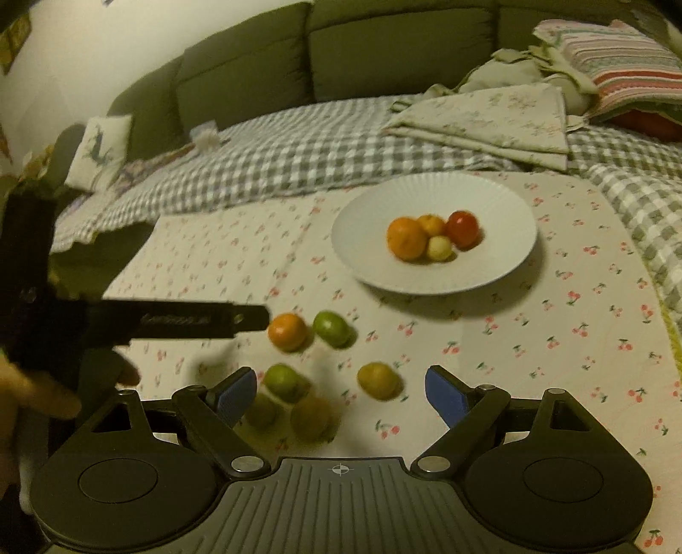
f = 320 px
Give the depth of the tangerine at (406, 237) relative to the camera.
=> 0.294 meters
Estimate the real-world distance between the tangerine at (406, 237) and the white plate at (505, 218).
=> 0.115 meters
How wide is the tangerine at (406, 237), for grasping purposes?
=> 0.038 meters
